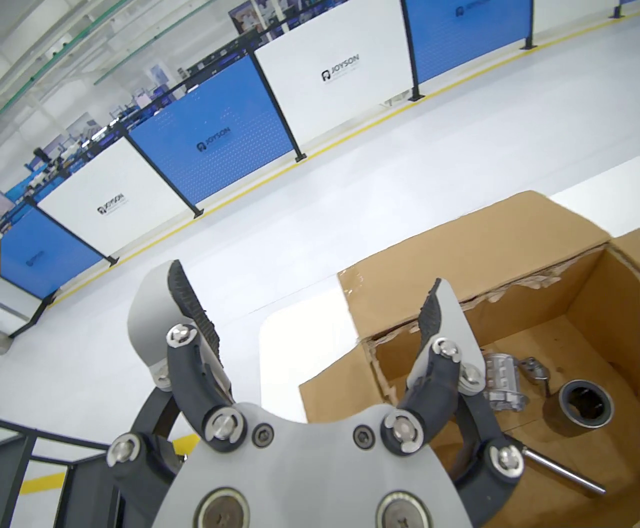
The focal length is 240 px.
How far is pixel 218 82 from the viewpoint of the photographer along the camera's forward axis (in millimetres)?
2118

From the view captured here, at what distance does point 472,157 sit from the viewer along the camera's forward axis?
1.693m

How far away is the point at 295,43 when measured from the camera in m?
2.051

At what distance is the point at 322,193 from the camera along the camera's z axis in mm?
2146

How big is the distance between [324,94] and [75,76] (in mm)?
4572

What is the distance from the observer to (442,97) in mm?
2451

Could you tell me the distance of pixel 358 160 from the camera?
2273 millimetres

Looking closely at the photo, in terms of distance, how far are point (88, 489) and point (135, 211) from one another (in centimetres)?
271.7

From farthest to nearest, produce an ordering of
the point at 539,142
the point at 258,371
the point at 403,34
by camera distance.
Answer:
the point at 403,34 → the point at 539,142 → the point at 258,371

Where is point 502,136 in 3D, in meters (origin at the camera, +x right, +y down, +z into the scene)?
(1.437, -0.998, 1.700)

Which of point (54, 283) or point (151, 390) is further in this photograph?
point (54, 283)

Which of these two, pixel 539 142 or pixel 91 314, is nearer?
pixel 539 142

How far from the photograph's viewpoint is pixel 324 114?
2507 mm

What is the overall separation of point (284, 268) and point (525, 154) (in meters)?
1.800

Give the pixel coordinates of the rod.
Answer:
(564,473)

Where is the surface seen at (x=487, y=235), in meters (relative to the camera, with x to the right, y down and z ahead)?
(0.227, -0.044, 0.300)

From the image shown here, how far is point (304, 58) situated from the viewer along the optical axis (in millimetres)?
2142

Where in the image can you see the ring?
[585, 402]

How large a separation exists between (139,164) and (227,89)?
1.199 meters
